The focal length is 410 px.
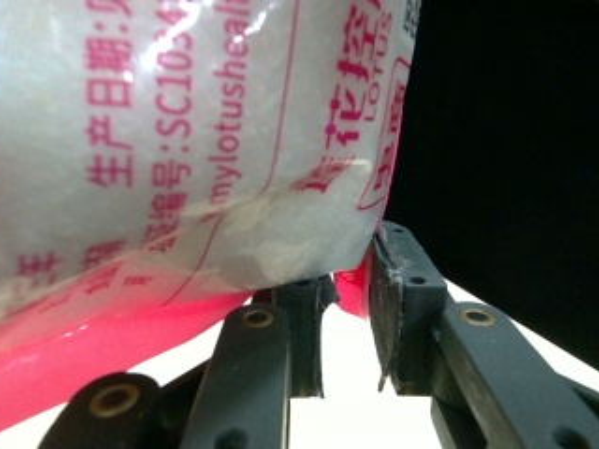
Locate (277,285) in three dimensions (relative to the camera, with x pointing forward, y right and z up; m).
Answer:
(0.081, -0.004, -0.012)

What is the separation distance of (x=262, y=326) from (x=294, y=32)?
4.6 centimetres

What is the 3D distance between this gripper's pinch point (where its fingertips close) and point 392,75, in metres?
0.055

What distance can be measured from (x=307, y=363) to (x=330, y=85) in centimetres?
5.3

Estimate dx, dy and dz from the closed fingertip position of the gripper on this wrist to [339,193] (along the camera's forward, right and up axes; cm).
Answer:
(-3.9, -0.5, 1.3)

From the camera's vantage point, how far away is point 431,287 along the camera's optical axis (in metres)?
0.075

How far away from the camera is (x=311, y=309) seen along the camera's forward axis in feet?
0.260

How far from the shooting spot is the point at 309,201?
0.238 feet

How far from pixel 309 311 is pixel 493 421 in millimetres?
36

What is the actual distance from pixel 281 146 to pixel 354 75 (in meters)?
0.016

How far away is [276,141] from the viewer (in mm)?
62

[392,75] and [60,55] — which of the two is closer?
[60,55]

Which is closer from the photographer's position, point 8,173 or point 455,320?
point 8,173

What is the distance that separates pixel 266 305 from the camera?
7.5 centimetres

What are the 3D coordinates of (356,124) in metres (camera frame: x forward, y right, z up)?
(0.069, 0.010, 0.017)

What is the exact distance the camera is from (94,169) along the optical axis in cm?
5.2

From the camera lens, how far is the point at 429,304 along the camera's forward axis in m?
0.076

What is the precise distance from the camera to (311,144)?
66mm

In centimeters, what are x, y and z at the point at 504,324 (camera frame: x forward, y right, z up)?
(6.9, 3.5, -1.7)

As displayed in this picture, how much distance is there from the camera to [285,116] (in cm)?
6.1

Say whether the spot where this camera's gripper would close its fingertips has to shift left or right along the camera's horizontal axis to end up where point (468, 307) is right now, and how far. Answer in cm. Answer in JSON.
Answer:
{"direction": "right", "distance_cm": 1.9}

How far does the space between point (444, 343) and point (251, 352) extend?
0.034 m

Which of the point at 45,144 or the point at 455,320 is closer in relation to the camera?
the point at 45,144

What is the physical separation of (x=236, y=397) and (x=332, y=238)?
3.5 cm

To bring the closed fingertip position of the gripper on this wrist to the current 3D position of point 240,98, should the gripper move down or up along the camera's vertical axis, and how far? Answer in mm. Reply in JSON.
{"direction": "up", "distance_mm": 25}
